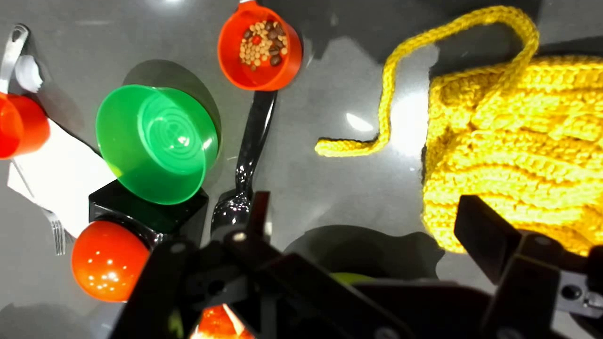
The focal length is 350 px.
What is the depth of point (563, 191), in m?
0.233
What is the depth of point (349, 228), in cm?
35.2
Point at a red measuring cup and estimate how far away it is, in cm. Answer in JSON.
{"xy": [258, 52], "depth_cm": 29.8}
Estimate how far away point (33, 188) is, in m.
0.468
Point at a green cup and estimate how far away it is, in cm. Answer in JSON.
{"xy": [160, 141], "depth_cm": 37.3}
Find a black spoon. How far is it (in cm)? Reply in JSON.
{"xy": [251, 137], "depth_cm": 33.3}
